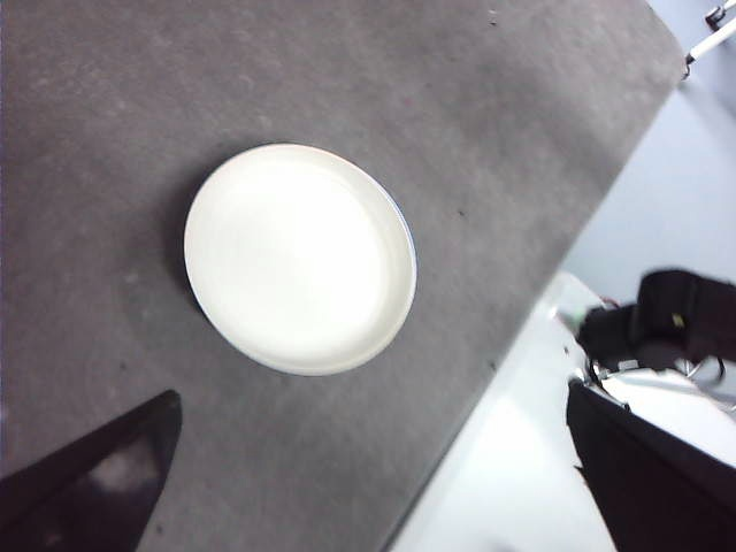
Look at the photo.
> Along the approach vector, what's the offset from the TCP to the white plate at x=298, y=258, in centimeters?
33.8cm
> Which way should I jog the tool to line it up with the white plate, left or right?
left
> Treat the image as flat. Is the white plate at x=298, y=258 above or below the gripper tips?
above
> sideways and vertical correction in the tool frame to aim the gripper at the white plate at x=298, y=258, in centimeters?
left by 7.1cm, down by 7.7cm
